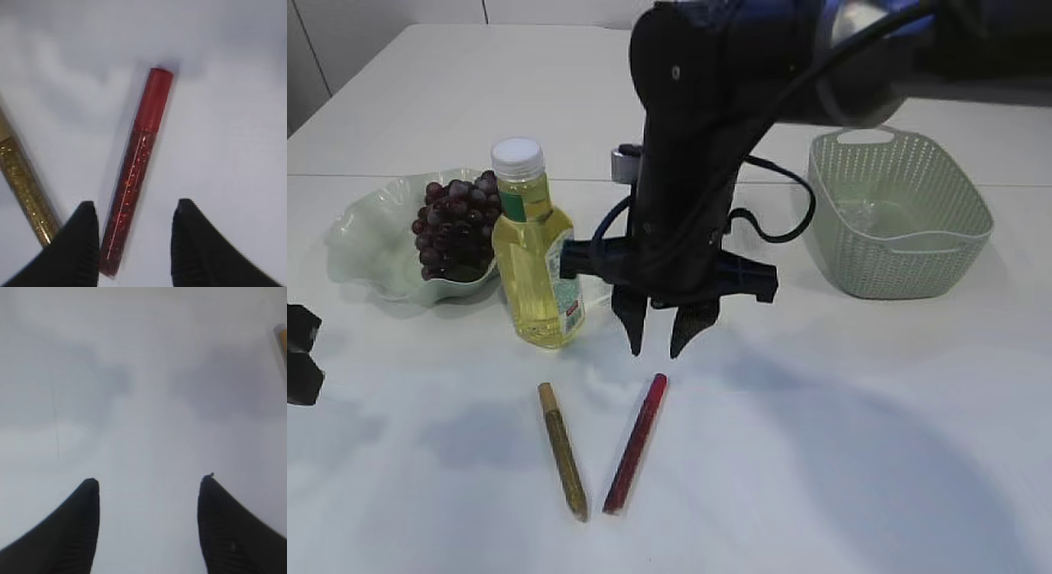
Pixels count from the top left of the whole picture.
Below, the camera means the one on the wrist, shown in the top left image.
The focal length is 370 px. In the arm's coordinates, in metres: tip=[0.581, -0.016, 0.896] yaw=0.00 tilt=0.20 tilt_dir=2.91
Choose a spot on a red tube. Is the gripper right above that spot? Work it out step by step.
Red tube: at (137, 167)
Where the gripper would land: (160, 123)
Error right in the image ≈ -0.011 m
Error up in the image ≈ -0.025 m
Image right, in the arm's axes = (cos(yaw), sin(yaw)) = (cos(0.00), sin(0.00)) = (1.000, 0.000)
Image up, in the arm's axes = (-sin(yaw), cos(yaw)) = (0.000, 1.000)
Move = error right * image right + error up * image up = -0.011 * (1.000, 0.000) + (-0.025) * (0.000, 1.000) = (-0.011, -0.025) m
New position = tip + move = (0.581, -0.016) + (-0.011, -0.025) = (0.570, -0.041) m
Length of the move = sqrt((-0.011)^2 + (-0.025)^2) = 0.027 m
Lined up (within 0.02 m)? 0.027 >= 0.02, so no
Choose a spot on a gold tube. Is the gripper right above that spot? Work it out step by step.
Gold tube: at (13, 163)
Where the gripper would land: (160, 123)
Error right in the image ≈ -0.083 m
Error up in the image ≈ -0.029 m
Image right, in the arm's axes = (cos(yaw), sin(yaw)) = (cos(0.00), sin(0.00)) = (1.000, 0.000)
Image up, in the arm's axes = (-sin(yaw), cos(yaw)) = (0.000, 1.000)
Move = error right * image right + error up * image up = -0.083 * (1.000, 0.000) + (-0.029) * (0.000, 1.000) = (-0.083, -0.029) m
New position = tip + move = (0.581, -0.016) + (-0.083, -0.029) = (0.498, -0.045) m
Length of the move = sqrt((-0.083)^2 + (-0.029)^2) = 0.088 m
Lined up (within 0.02 m)? 0.088 >= 0.02, so no
